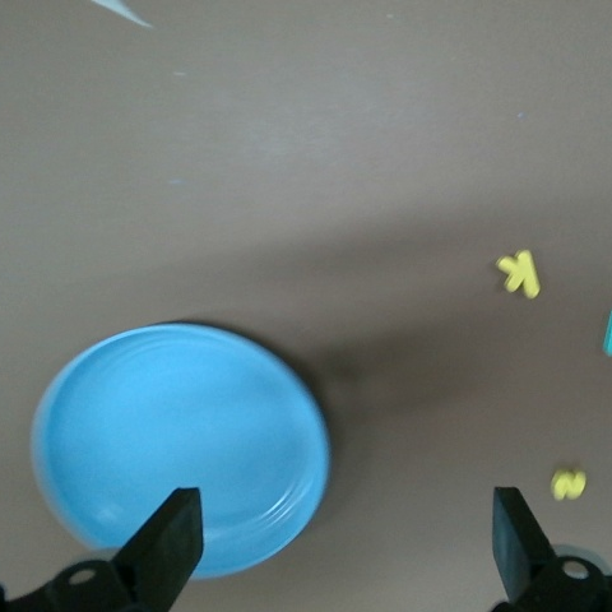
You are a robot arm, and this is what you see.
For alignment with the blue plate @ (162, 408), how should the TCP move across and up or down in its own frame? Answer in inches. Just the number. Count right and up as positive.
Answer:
[-5.7, -0.9]
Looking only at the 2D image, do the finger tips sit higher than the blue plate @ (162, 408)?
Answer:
no
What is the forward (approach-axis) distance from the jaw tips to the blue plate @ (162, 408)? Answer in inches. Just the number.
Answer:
7.3
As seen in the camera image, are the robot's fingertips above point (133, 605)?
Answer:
yes
